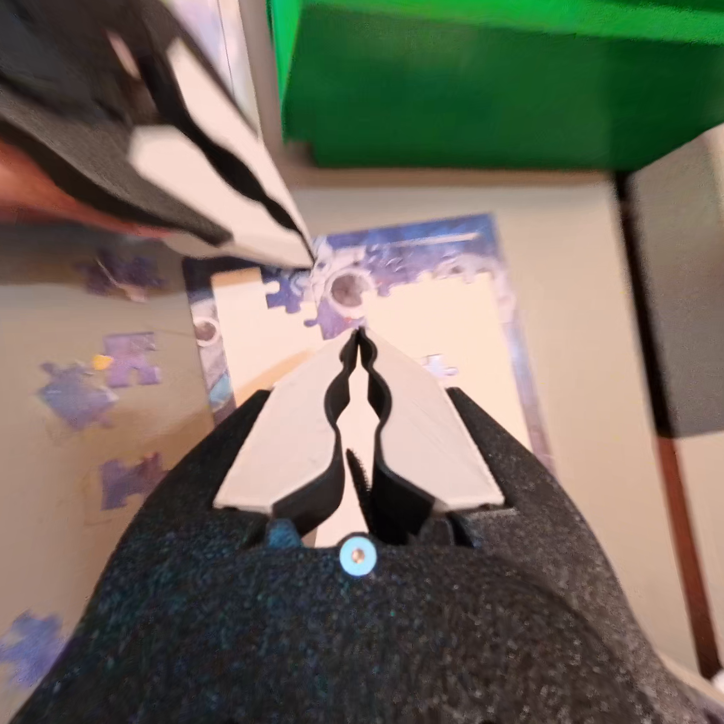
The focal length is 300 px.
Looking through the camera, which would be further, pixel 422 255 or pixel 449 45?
pixel 422 255

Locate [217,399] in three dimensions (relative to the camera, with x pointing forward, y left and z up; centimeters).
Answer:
(18.6, 8.9, -2.3)

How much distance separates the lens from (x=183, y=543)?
5.7 cm

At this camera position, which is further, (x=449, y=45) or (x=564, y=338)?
(x=564, y=338)

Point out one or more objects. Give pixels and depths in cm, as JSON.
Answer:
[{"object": "green bin", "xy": [470, 98], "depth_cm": 15.7}]

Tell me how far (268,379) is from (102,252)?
0.124 meters

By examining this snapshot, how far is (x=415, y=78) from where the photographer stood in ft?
0.471

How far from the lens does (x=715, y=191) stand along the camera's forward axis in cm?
26.1

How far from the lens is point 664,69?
14.9 centimetres

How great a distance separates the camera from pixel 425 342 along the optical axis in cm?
21.0

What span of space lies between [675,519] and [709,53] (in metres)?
0.287

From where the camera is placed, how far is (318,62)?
0.429 feet

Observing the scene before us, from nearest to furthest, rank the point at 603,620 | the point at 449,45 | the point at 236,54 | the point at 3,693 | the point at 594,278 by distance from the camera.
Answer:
1. the point at 603,620
2. the point at 449,45
3. the point at 3,693
4. the point at 236,54
5. the point at 594,278

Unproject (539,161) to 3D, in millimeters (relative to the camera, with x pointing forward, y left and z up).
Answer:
(221, -129, 146)

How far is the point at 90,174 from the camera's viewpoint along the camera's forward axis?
9.3cm

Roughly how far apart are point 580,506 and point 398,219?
0.793ft

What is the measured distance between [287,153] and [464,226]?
132 mm

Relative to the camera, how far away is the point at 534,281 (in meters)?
0.227
